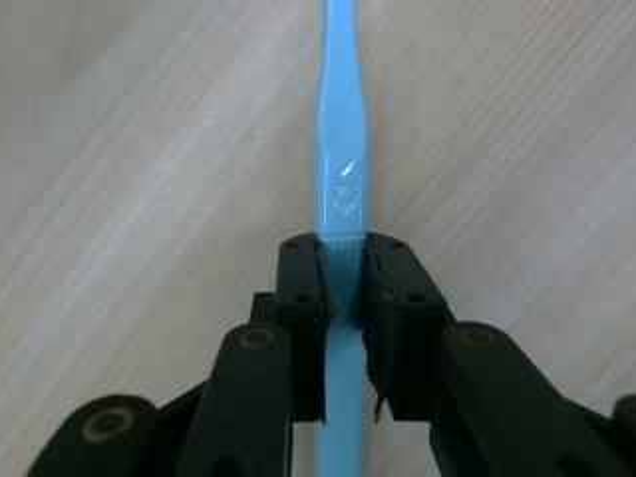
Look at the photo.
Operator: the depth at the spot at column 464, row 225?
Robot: Approx. 11.5 centimetres
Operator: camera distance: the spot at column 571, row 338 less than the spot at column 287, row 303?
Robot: No
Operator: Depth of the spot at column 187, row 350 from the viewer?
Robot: Approx. 11.9 centimetres
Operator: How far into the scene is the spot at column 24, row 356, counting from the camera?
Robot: Approx. 11.9 centimetres
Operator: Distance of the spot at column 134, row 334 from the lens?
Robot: Approx. 11.8 centimetres
